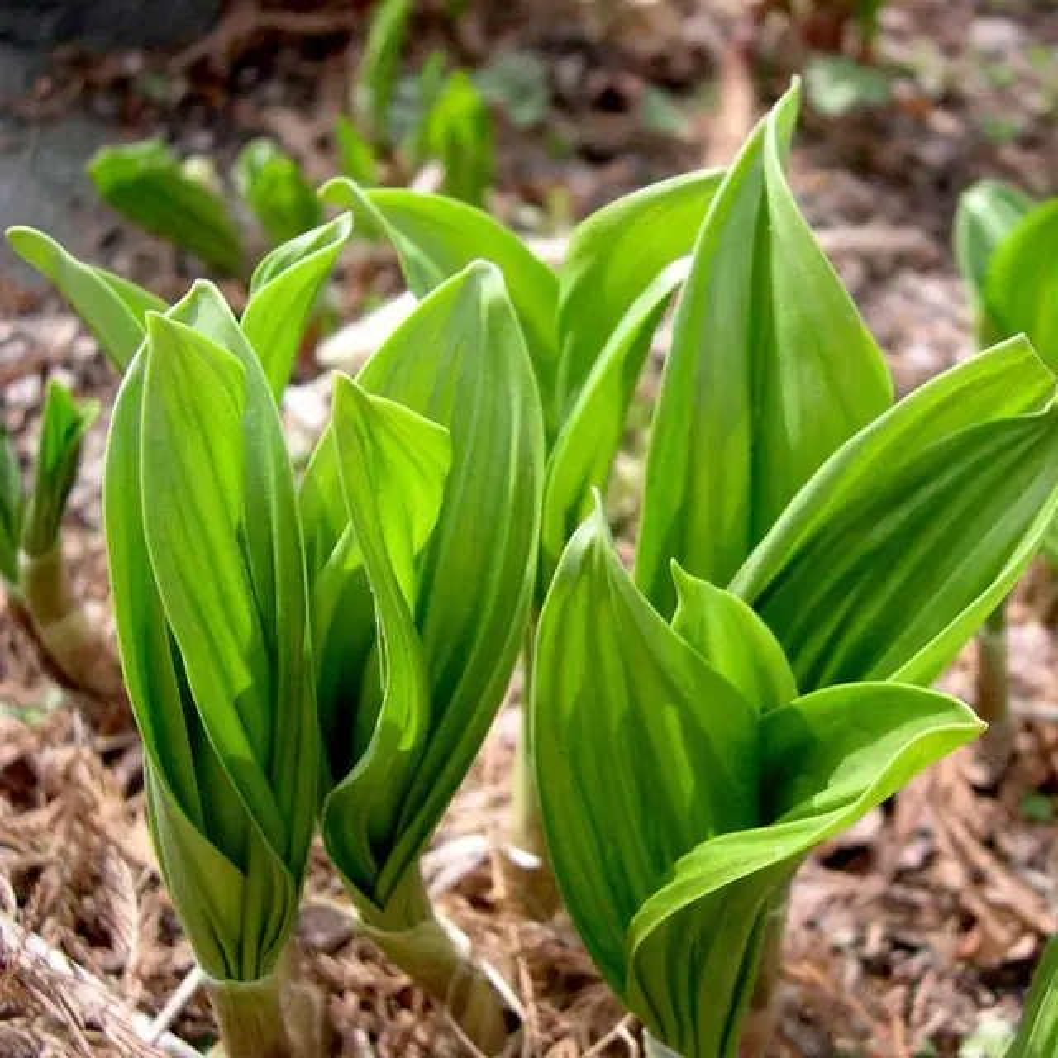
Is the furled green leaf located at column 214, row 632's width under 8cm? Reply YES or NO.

YES.

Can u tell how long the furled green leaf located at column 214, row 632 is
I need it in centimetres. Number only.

11.5

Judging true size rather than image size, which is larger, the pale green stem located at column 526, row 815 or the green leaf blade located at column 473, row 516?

green leaf blade

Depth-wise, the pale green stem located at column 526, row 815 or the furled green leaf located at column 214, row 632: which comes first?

furled green leaf

